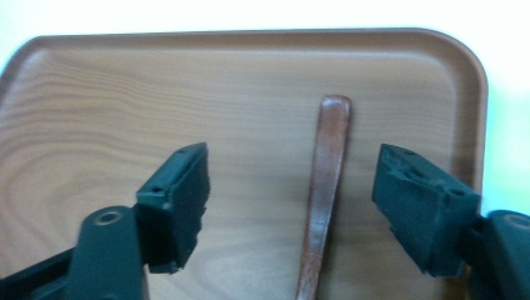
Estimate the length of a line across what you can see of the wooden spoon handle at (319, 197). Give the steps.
Physical size: about 1.2 cm
Edges: (310, 196), (334, 200)
Size in the image = sqrt((334 - 310)^2 + (200 - 196)^2) = 24 px
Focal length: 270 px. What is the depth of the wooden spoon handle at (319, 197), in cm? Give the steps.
Depth = focal length * physical size / size in the image = 270 * 1.2 / 24 = 13.5 cm
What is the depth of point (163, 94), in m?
0.194
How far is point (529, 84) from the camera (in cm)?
12.2
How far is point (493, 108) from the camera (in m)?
0.124
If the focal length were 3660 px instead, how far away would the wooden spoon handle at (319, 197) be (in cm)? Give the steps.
Depth = focal length * physical size / size in the image = 3660 * 1.2 / 24 = 183.0 cm
